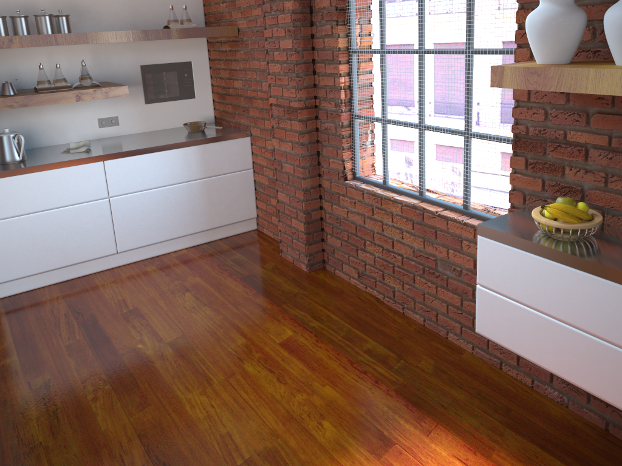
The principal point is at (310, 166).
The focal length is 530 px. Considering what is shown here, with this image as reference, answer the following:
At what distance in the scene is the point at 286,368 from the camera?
8.80ft

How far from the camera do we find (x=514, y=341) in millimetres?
2045

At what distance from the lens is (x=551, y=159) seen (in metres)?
2.16

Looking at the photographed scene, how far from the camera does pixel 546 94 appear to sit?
6.94 ft

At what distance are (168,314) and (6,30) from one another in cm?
218

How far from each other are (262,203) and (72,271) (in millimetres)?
1512

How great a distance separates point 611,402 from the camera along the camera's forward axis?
5.74 ft

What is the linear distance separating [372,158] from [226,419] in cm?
181

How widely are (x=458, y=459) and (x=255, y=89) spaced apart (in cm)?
295

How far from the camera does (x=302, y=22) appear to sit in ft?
11.0

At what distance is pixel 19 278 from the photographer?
363cm

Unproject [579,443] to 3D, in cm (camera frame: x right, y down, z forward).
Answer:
(106, 110, 211)

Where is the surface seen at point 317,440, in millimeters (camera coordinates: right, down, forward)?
(29, 1130, 2199)

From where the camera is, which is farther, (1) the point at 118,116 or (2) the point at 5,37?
(1) the point at 118,116

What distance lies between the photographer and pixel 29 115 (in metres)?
4.13

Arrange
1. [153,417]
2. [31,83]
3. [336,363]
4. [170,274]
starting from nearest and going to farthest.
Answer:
[153,417] → [336,363] → [170,274] → [31,83]

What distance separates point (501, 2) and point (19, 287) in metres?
5.41

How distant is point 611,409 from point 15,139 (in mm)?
3753

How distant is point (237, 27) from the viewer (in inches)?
167

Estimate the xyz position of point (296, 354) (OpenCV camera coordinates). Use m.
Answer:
(-0.08, 0.99, 2.80)

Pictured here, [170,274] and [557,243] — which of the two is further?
[170,274]

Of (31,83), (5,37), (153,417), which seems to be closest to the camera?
(153,417)

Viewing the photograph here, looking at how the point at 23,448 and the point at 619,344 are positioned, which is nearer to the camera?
the point at 619,344
